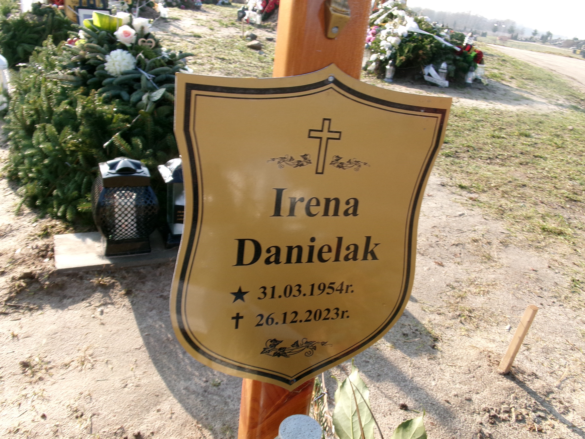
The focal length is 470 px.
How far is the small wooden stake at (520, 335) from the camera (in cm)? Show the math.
Endpoints: (533, 304), (501, 373)
Physical span ~ 21.0 cm
Span in pixels = sqrt((533 - 501)**2 + (373 - 304)**2) = 76 px
Depth = focal length * physical span / span in pixels = 470 * 21.0 / 76 = 129.9 cm
